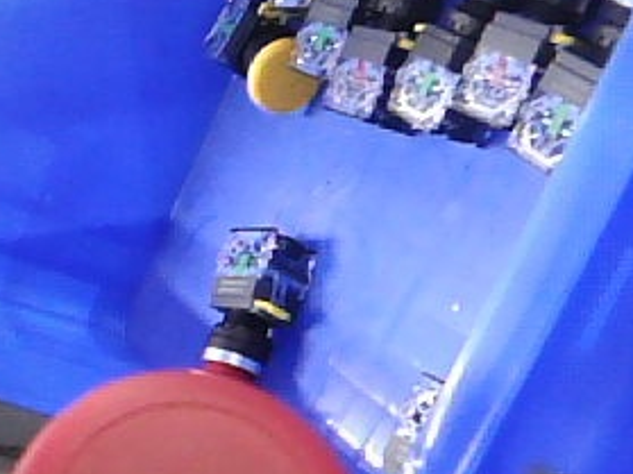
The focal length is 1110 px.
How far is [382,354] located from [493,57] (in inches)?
4.94

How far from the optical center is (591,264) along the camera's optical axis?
204mm

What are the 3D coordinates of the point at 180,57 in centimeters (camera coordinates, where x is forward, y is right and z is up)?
(60.5, -7.4, 9.7)

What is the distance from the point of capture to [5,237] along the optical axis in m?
0.58

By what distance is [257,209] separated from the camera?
561 mm

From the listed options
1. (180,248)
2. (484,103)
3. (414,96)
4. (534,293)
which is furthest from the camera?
(180,248)

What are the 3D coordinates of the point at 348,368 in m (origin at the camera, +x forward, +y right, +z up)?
(0.473, 0.013, -0.055)

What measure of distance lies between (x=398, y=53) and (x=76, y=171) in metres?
0.20

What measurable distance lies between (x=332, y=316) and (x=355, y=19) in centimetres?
13.0

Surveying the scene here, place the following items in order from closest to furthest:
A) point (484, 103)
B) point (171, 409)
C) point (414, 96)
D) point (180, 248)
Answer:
point (171, 409)
point (484, 103)
point (414, 96)
point (180, 248)

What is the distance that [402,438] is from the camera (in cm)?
41.4

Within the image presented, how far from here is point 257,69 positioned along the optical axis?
54.3 centimetres

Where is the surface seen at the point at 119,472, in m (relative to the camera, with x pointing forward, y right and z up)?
(0.111, -0.020, -0.024)

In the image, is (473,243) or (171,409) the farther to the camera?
(473,243)

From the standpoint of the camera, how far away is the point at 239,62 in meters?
0.57

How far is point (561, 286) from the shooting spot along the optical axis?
201 mm

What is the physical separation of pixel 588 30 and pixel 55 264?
321 millimetres

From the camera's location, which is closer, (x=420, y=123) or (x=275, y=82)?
(x=420, y=123)

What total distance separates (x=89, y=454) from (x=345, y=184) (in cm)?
40.4

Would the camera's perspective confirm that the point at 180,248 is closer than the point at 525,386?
No

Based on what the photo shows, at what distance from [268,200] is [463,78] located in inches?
6.11

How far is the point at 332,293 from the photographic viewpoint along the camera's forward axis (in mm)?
496

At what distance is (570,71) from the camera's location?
1.275 ft
